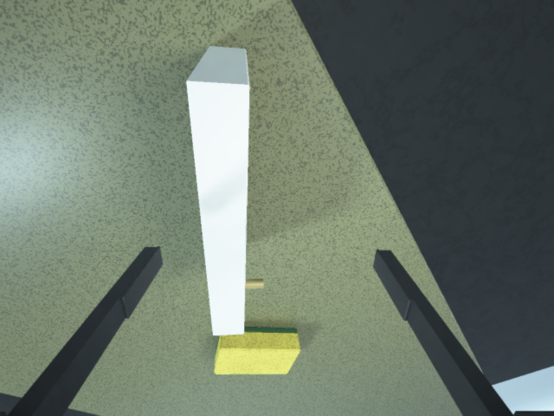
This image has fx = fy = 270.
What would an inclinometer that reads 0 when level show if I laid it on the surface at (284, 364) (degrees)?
0 degrees
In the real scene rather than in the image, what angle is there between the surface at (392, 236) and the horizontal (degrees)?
0 degrees
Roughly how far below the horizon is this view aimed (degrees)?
52 degrees
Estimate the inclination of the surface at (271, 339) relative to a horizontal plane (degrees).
90 degrees
